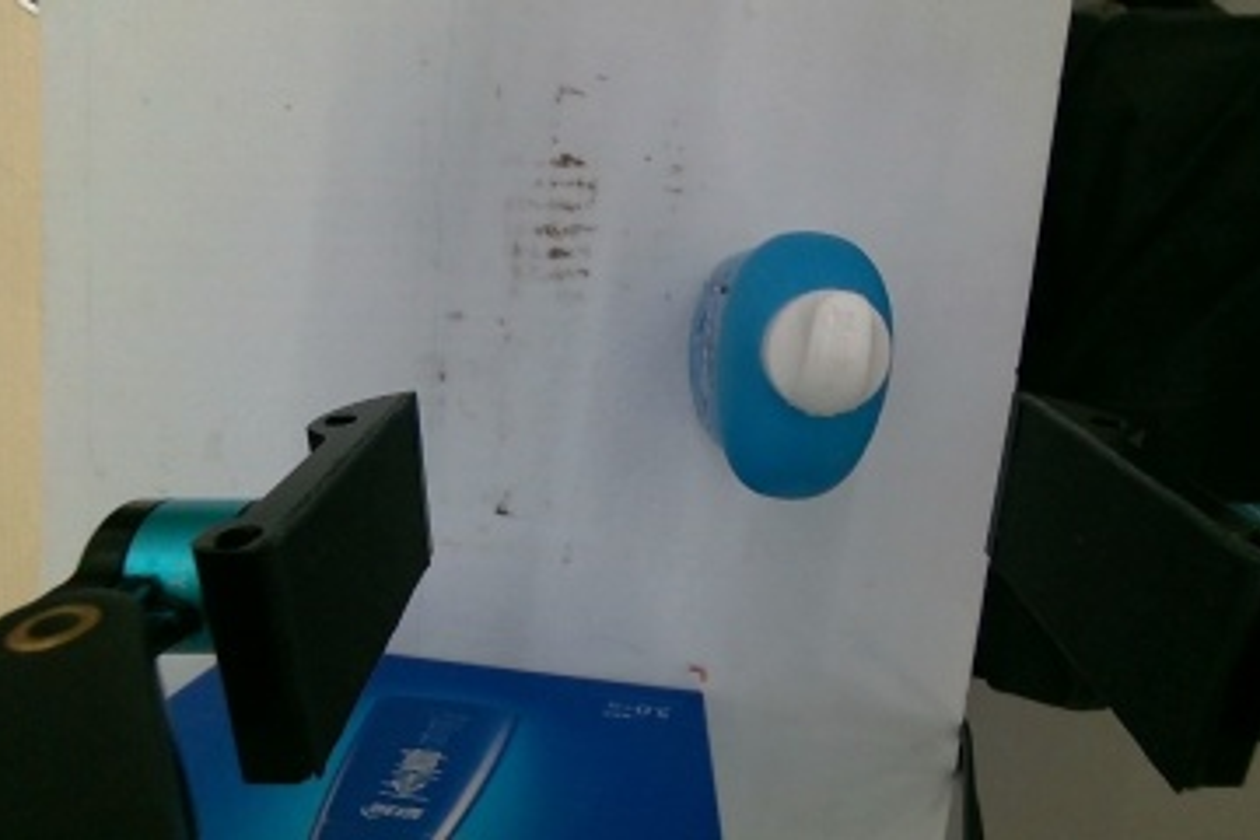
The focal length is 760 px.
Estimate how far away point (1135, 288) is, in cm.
39.1
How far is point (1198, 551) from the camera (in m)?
0.071
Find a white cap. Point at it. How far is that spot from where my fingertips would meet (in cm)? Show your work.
Where the fingertips would meet: pixel (713, 462), depth ≈ 11.2 cm
White cap: pixel (827, 341), depth ≈ 19.1 cm
Forward = object depth − fingertip depth = 19.1 − 11.2 = 7.9 cm
Right of the fingertips ≈ 3.6 cm
Down from the fingertips ≈ -2.6 cm
Distance = √(forward² + right² + down²) = √(7.9² + 3.6² + (-2.6)²) = 9.1 cm
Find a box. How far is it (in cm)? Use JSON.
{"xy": [488, 754], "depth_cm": 32.2}
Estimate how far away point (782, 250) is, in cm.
22.4
